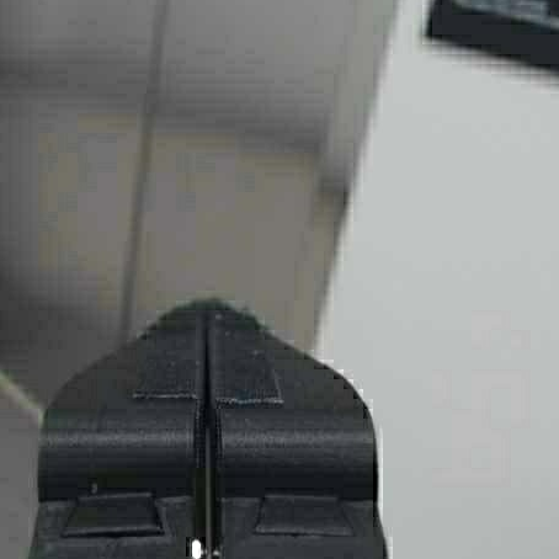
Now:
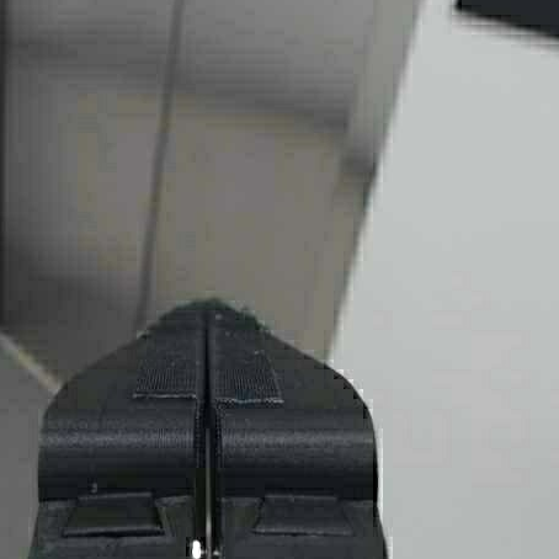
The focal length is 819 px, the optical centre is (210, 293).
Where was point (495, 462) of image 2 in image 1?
[470, 473]
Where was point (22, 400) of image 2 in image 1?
[3, 422]
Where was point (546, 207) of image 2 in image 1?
[513, 226]
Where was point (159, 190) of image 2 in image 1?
[140, 212]
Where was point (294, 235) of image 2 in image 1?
[273, 256]
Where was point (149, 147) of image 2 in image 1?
[130, 170]
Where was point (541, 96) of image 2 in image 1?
[506, 121]
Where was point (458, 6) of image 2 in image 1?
[428, 36]
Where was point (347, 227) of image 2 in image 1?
[325, 246]
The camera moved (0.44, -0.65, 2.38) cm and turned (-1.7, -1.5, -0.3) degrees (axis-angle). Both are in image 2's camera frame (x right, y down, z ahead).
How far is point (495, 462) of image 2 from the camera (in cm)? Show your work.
In image 1: (470, 473)
Lens distortion: small
Corrected for the turn = (470, 473) rotated by (1.7, 1.5, 0.3) degrees = (491, 451)
Disparity in y = 451 - 462 = -11 px
Pixels from centre = 451 - 293 = 158 px
Depth = (focal length · move down - pixels from centre · move ahead) / disparity = (819 · (-0.65) - 158 · 2.38) / (-11) = (-532.35 - 376.04) / (-11) = -908.39 / (-11) = 82.6 cm
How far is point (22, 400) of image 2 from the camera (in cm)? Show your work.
In image 1: (3, 422)
Lens distortion: small
Corrected for the turn = (3, 422) rotated by (1.7, 1.5, 0.3) degrees = (26, 395)
Disparity in y = 395 - 400 = -5 px, too small to triangulate
Estimated depth ≈ 181.6 cm
